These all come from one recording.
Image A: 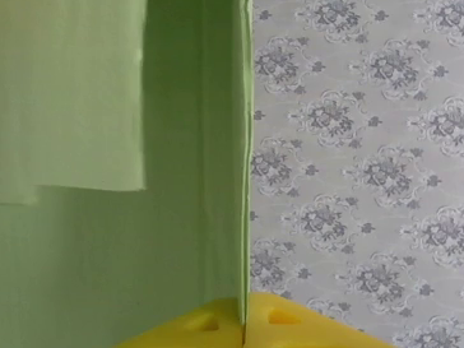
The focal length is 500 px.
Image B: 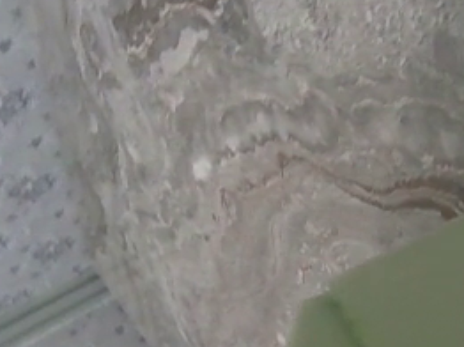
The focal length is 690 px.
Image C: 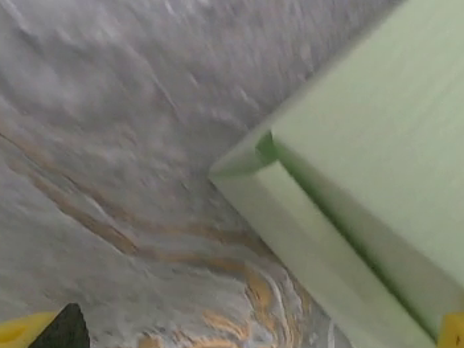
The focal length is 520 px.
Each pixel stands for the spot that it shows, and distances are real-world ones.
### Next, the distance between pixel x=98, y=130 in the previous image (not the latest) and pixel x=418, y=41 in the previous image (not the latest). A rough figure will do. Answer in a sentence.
It comes to 38 cm.

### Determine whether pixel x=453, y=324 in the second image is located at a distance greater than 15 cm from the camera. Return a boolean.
False

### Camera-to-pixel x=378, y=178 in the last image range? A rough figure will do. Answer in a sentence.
It's about 10 cm away.

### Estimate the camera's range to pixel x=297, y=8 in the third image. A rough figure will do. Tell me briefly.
Roughly 15 cm.

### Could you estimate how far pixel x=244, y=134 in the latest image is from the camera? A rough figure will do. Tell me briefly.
Roughly 14 cm.

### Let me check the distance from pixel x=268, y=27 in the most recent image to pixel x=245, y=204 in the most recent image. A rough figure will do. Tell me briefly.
Roughly 5 cm.

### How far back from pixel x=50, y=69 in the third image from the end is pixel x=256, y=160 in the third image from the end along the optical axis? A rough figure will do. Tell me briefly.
Roughly 51 cm.

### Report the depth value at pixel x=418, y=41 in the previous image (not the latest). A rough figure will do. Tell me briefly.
20 cm, roughly.

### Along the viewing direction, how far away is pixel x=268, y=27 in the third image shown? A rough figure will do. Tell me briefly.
Roughly 15 cm from the viewpoint.

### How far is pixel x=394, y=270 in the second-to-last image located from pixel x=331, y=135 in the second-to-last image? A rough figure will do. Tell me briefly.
approx 18 cm

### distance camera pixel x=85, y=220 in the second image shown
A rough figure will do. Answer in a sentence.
The camera is 77 cm from pixel x=85, y=220 in the second image shown.

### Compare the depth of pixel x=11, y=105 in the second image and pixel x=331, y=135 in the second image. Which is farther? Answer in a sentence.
Pixel x=11, y=105 in the second image is farther.

